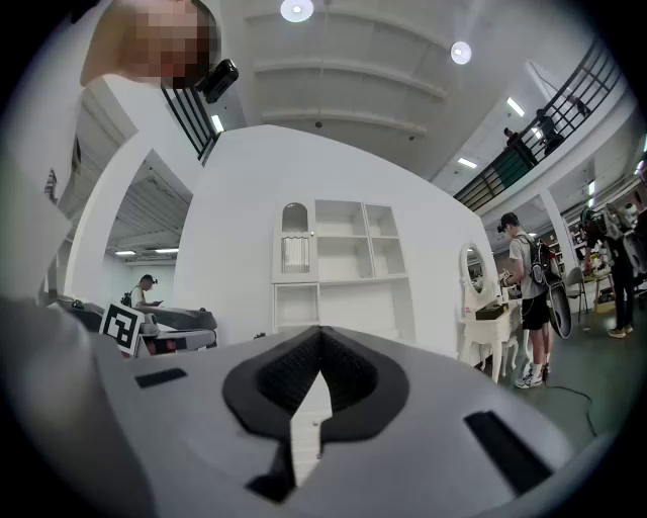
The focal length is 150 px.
Find the depth of the spot at (222, 222). Round it.
4 feet.

What's farther from the viewpoint: the spot at (406, 126) or the spot at (377, 242)?
The spot at (406, 126).

what is distance of the spot at (337, 126) to the camera
Round it.
12 feet.

